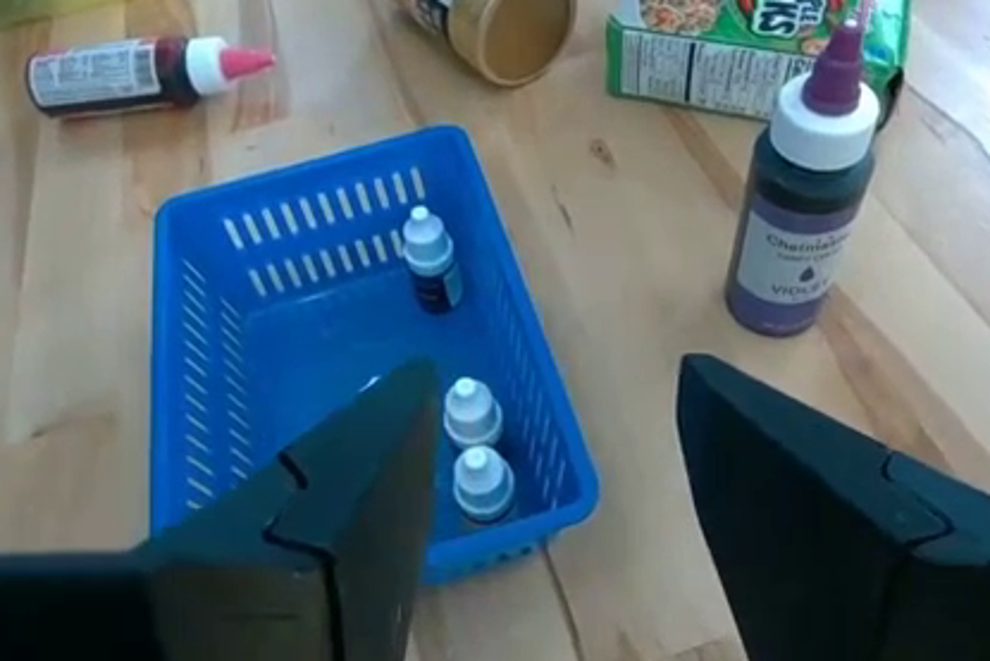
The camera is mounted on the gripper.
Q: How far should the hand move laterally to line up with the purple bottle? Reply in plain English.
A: It comes to 7.6 centimeters to the right.
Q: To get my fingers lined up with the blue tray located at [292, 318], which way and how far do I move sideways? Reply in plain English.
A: Probably 9.3 centimeters to the left.
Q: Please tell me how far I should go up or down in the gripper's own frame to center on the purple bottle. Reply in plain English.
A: Should be 0.5 centimeters up.
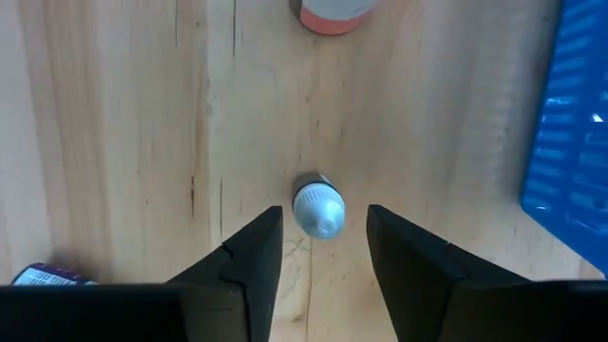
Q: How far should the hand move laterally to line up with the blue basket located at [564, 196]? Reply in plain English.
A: It comes to 8.7 centimeters to the right.
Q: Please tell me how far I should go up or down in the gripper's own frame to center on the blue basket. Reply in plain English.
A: Should be 0.7 centimeters up.
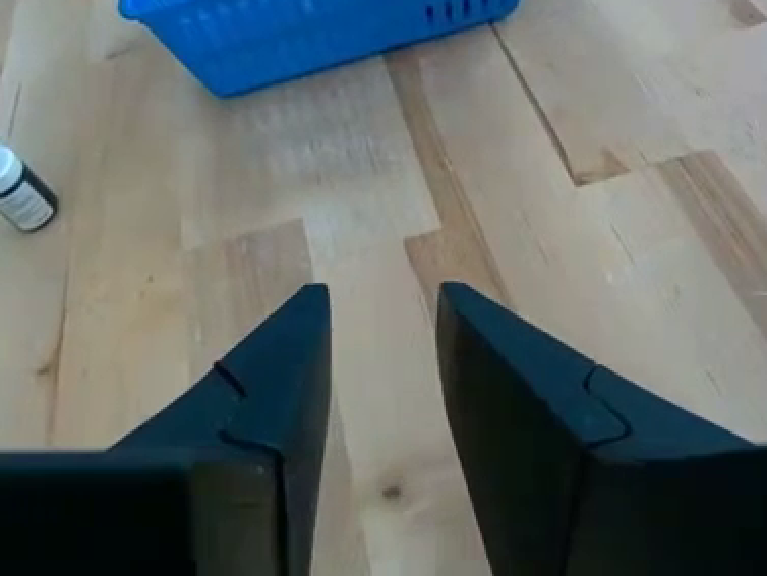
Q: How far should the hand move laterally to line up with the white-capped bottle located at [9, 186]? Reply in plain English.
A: It comes to 12.7 centimeters to the left.
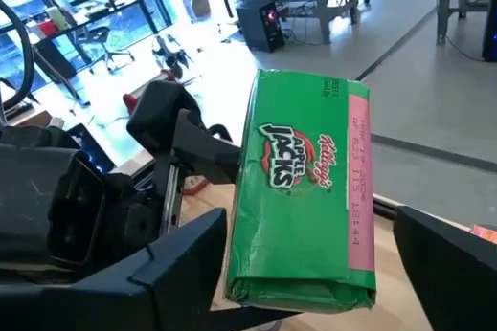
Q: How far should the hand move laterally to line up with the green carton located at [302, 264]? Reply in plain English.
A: It comes to 0.7 centimeters to the left.
